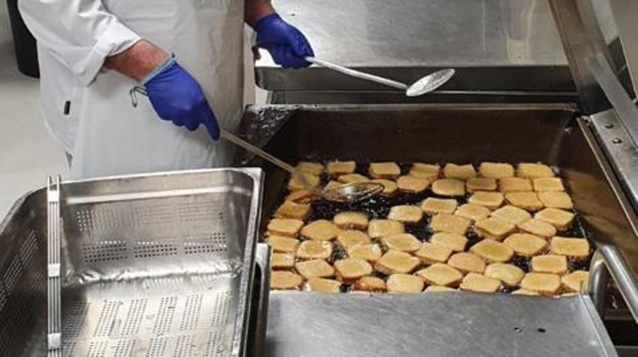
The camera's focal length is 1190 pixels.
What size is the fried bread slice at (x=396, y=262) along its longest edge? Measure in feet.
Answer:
0.3 feet
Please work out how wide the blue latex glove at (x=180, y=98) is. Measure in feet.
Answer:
0.3 feet
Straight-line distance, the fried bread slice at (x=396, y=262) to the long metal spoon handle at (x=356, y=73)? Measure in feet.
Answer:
1.6 feet
